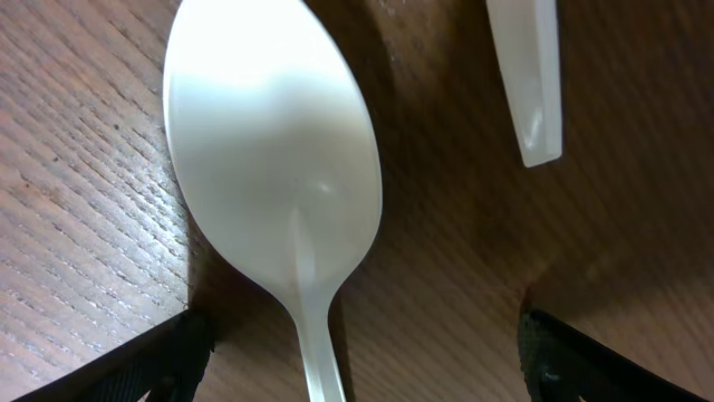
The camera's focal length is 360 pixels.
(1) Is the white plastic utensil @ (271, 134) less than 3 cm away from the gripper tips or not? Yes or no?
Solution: no
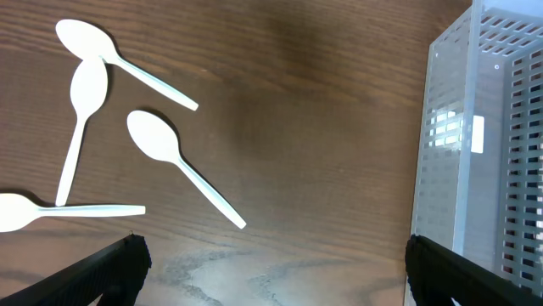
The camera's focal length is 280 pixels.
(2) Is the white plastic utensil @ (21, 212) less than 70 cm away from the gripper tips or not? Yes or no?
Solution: yes
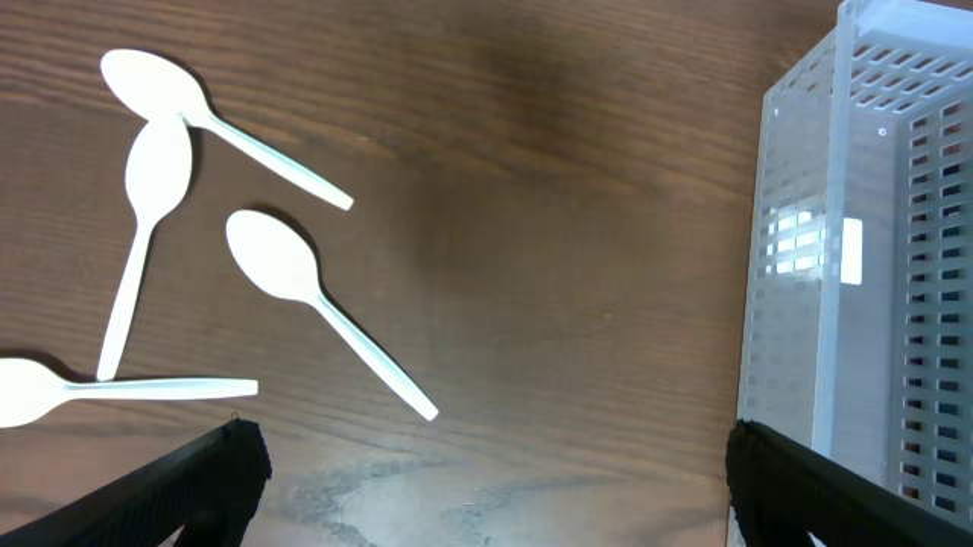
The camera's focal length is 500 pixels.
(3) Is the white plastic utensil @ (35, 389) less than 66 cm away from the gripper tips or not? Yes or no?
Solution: yes
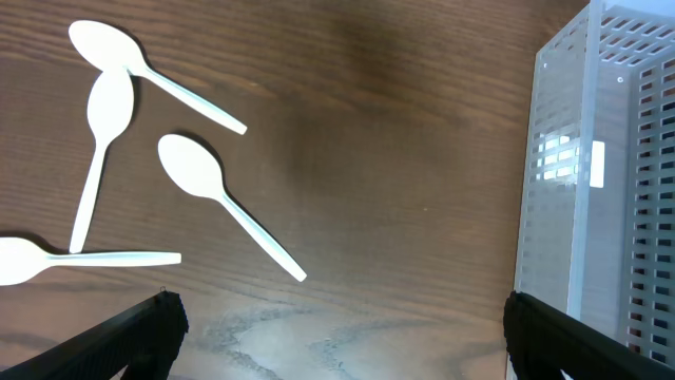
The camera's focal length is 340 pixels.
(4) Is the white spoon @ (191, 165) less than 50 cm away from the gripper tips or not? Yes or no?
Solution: yes
